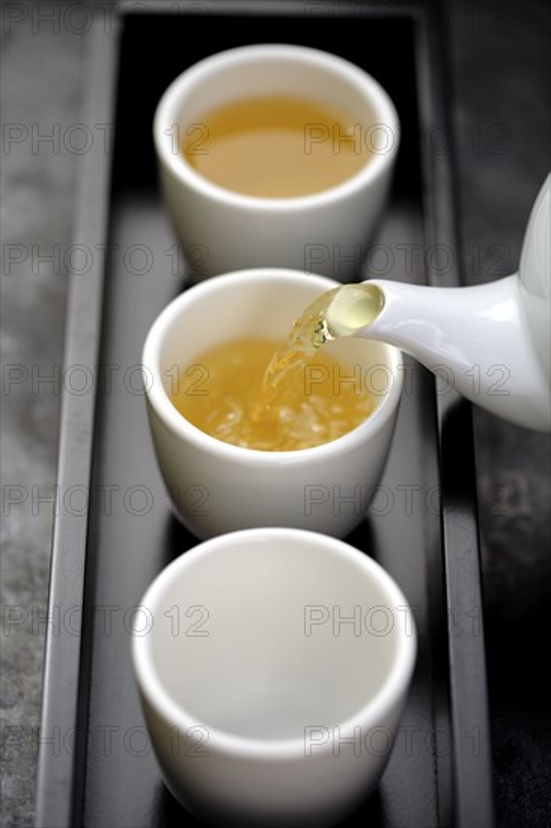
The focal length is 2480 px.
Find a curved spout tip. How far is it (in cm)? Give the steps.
Pixel: (354, 309)
Edges: (328, 328), (380, 288)
Size in pixels = sqrt((380 - 328)**2 + (328 - 288)**2) = 66 px
Actual size ~ 1.8 cm
Distance = focal length * actual size / size in pixels = 2480 * 1.8 / 66 = 67.6 cm
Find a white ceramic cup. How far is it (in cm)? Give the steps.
Pixel: (258, 473)
Edges: (197, 286), (327, 533)
Size in pixels = sqrt((327 - 197)**2 + (533 - 286)**2) = 279 px
Actual size ~ 7.4 cm
Distance = focal length * actual size / size in pixels = 2480 * 7.4 / 279 = 65.8 cm
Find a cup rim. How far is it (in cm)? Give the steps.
Pixel: (264, 744)
Edges: (134, 657), (414, 633)
Size in pixels = sqrt((414 - 134)**2 + (657 - 633)**2) = 281 px
Actual size ~ 6.8 cm
Distance = focal length * actual size / size in pixels = 2480 * 6.8 / 281 = 60.0 cm
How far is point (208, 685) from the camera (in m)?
0.647
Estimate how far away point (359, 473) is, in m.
0.660
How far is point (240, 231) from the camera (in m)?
0.723
